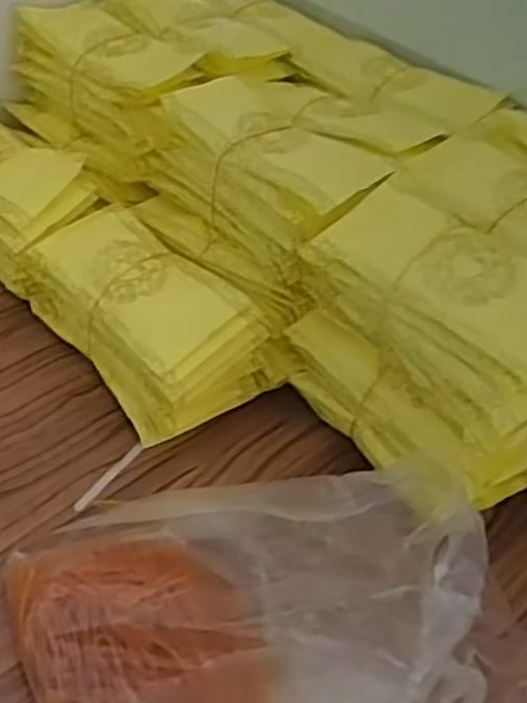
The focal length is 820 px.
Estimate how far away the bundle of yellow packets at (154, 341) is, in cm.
62.2
